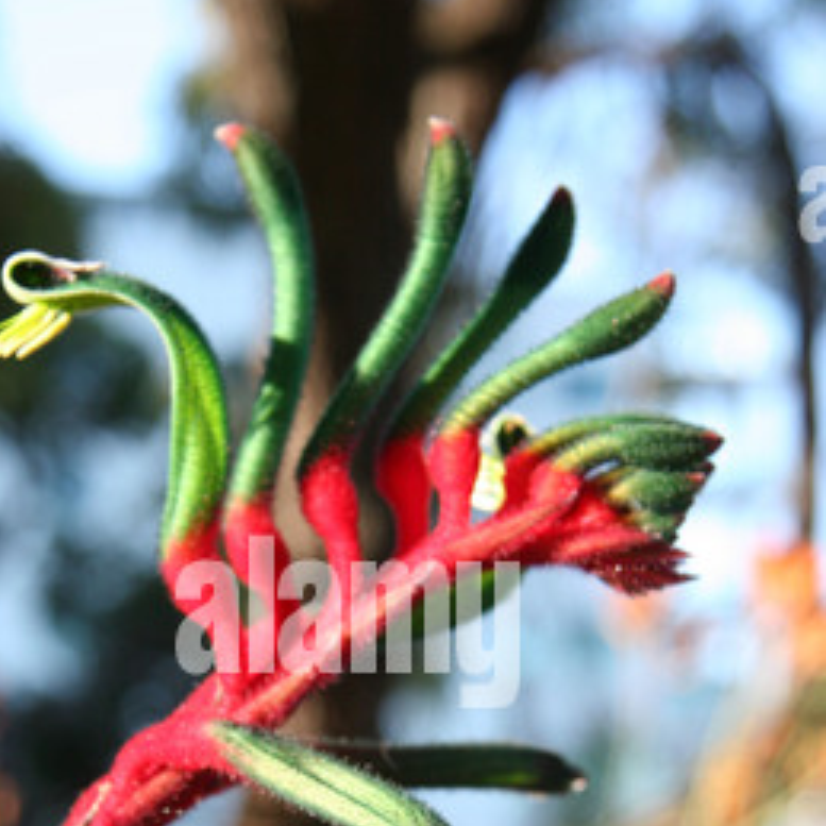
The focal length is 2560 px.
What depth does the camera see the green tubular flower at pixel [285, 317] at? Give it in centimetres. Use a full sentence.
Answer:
From the lens, the green tubular flower at pixel [285, 317] is about 42.0 cm away.
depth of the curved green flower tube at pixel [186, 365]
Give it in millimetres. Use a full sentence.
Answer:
The camera sees the curved green flower tube at pixel [186, 365] at a depth of 401 mm.
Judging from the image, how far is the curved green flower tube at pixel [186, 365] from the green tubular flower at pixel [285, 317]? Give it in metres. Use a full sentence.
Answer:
The green tubular flower at pixel [285, 317] lies at a distance from the curved green flower tube at pixel [186, 365] of about 0.026 m.
